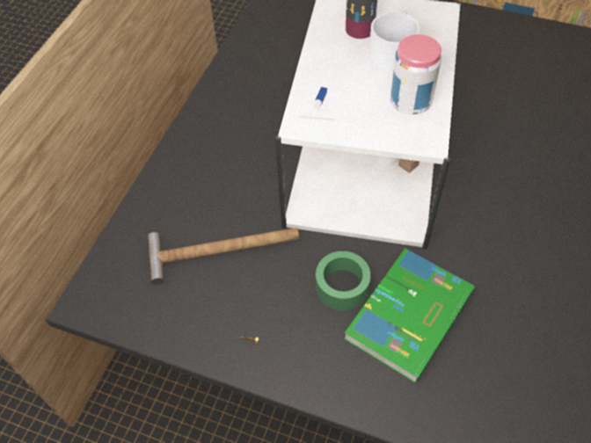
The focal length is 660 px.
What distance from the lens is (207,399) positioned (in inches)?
82.68

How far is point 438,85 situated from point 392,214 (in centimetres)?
29.3

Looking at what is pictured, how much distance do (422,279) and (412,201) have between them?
19.8cm

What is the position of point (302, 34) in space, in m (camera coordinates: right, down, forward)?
(0.018, -0.493, 1.739)

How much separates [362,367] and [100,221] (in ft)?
3.222

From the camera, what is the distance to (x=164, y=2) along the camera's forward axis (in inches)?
73.61

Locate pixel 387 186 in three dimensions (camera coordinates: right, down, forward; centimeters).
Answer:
(19.9, -7.5, 142.6)

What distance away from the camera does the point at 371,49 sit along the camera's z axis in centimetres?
122.8

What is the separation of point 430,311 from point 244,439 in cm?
101.7

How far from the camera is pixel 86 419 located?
2.072m

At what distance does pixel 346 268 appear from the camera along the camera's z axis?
1.318 metres

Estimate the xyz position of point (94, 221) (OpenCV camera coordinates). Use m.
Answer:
(-0.559, -0.001, 1.834)

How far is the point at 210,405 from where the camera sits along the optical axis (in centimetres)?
208.8

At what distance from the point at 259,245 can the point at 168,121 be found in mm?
900

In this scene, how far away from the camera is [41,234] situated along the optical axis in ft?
5.284

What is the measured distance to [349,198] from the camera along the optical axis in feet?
4.628

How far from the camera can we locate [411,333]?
1.215 metres

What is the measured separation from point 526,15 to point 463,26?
0.177 meters
